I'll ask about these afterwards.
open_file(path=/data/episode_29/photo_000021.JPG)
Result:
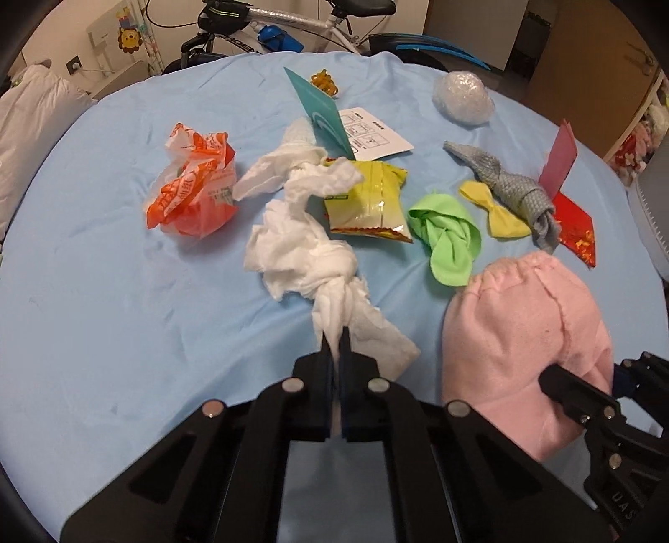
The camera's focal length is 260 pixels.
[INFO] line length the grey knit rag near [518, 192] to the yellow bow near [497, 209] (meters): 0.03
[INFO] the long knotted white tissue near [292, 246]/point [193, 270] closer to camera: long knotted white tissue near [292, 246]
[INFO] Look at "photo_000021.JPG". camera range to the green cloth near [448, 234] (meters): 0.14
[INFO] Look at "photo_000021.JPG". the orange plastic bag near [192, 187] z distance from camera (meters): 0.11
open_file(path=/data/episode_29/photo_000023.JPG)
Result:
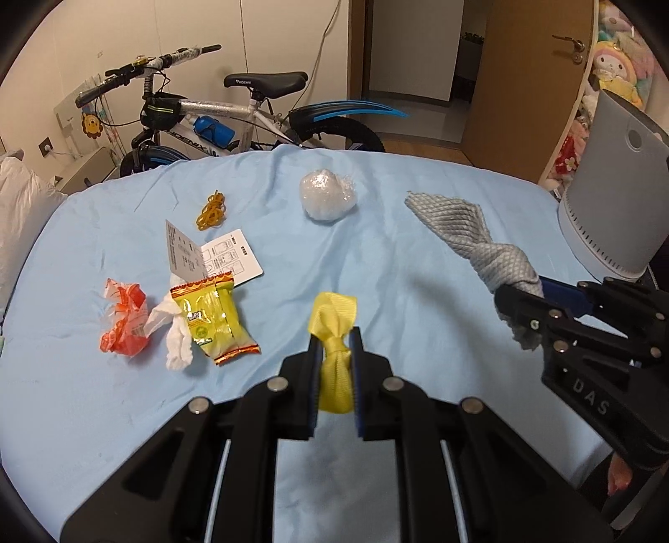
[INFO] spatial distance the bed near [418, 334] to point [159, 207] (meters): 0.44
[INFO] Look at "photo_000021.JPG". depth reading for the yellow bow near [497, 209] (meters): 0.17
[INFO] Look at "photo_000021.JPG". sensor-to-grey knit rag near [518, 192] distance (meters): 0.17
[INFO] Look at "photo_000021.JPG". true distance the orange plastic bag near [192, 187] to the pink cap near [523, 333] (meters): 0.17
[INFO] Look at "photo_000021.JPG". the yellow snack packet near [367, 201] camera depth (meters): 0.14
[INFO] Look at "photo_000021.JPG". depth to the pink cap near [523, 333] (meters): 0.08
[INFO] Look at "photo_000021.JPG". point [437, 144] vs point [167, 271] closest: point [167, 271]
